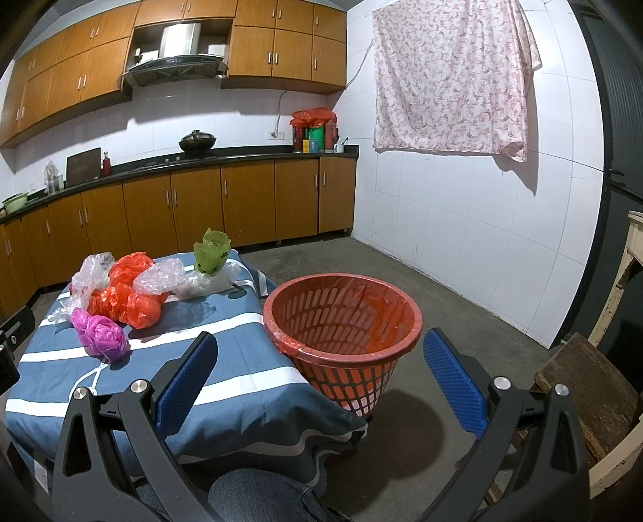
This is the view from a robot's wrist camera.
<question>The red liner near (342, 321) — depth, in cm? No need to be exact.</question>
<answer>Approximately 58 cm</answer>
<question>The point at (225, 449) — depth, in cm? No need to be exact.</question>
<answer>Approximately 21 cm</answer>
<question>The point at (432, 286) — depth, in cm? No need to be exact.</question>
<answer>Approximately 150 cm</answer>
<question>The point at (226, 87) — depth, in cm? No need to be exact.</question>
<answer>Approximately 174 cm</answer>
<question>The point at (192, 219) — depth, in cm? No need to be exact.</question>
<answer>Approximately 162 cm</answer>
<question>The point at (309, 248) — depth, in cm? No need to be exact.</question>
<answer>Approximately 207 cm</answer>
